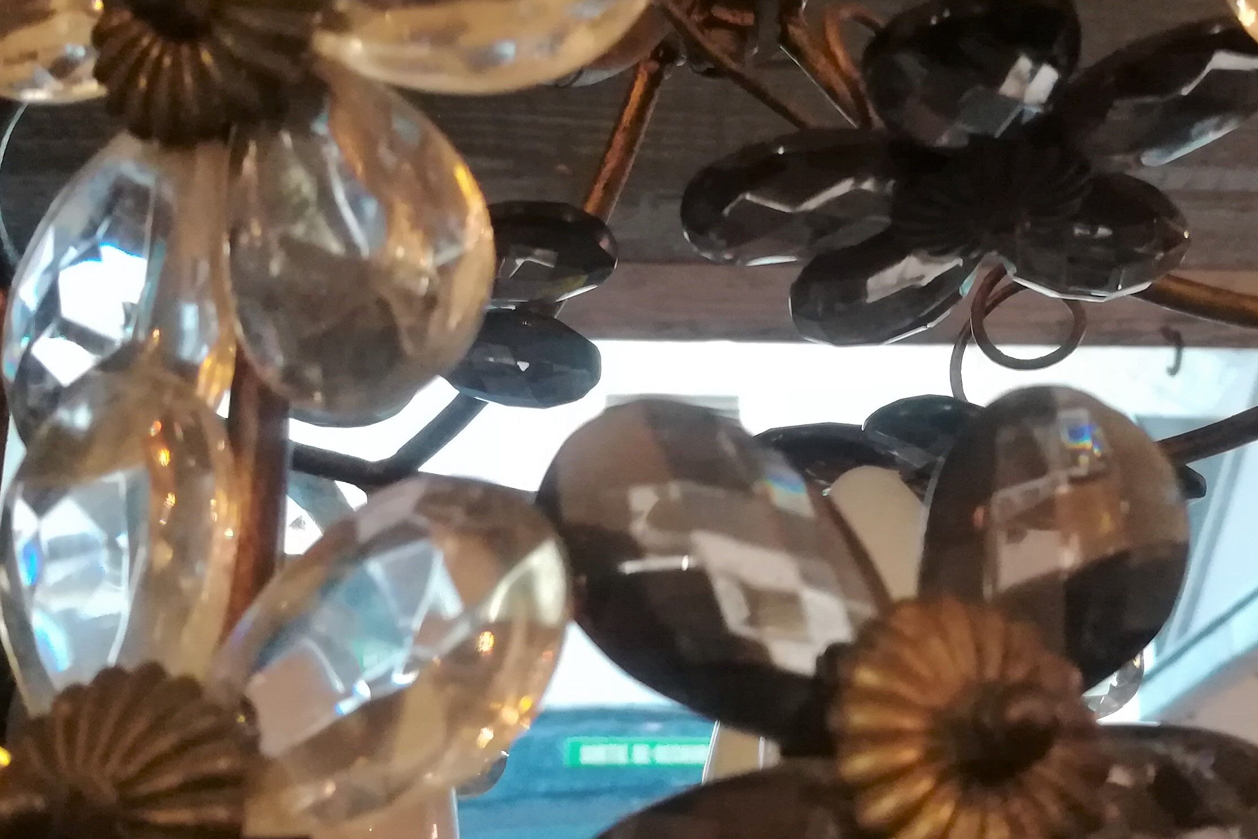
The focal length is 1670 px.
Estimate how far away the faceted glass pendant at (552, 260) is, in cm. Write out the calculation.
Edge pixels: (496, 252), (616, 252)
Physical span ~ 3.7 cm
Span in the image = 616 - 496 = 120 px
Depth = focal length * physical span / span in the image = 1670 * 3.7 / 120 = 51.5 cm
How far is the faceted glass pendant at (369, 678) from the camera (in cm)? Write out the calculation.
Edge pixels: (390, 487), (390, 807)
Physical span ~ 4.6 cm
Span in the image = 807 - 487 = 320 px
Depth = focal length * physical span / span in the image = 1670 * 4.6 / 320 = 24.0 cm
